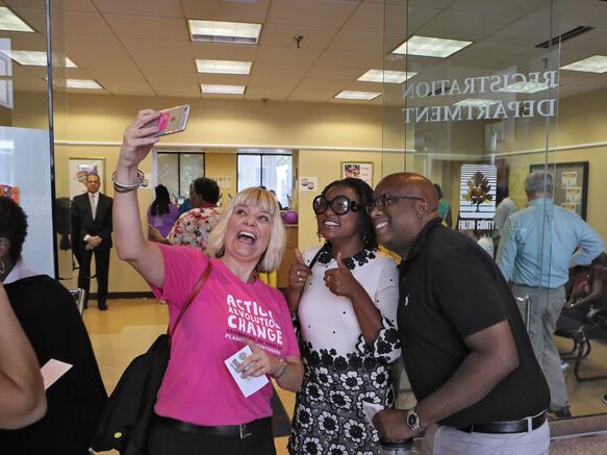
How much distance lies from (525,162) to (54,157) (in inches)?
97.6

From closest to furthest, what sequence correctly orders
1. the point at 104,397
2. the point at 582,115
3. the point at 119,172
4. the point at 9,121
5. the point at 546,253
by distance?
the point at 119,172 → the point at 104,397 → the point at 9,121 → the point at 546,253 → the point at 582,115

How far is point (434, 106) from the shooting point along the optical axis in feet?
9.10

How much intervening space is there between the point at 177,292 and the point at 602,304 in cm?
444

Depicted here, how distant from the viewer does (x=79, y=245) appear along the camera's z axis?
6076 mm

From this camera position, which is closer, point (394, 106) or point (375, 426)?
point (375, 426)

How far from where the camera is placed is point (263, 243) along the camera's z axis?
1450mm

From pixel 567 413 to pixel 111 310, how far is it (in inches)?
217

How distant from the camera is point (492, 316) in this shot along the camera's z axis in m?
1.15

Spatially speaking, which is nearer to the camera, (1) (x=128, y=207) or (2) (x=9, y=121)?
(1) (x=128, y=207)

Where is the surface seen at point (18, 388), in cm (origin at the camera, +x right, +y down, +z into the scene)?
(-53, 30, 86)

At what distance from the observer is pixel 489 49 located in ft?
9.00

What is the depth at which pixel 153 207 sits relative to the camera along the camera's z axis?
20.2 ft

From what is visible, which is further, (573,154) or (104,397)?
(573,154)

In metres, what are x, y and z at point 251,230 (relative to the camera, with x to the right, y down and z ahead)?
(-0.16, 0.01, 1.42)

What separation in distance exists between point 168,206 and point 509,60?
15.3 ft

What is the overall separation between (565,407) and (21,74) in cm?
378

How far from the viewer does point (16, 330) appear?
881 millimetres

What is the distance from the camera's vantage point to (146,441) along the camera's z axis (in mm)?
1248

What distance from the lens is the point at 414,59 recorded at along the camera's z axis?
2898 millimetres

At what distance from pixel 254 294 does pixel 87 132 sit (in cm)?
679

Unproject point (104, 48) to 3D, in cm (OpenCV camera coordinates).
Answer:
(-208, -187, 486)

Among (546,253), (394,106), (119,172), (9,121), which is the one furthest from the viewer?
(394,106)
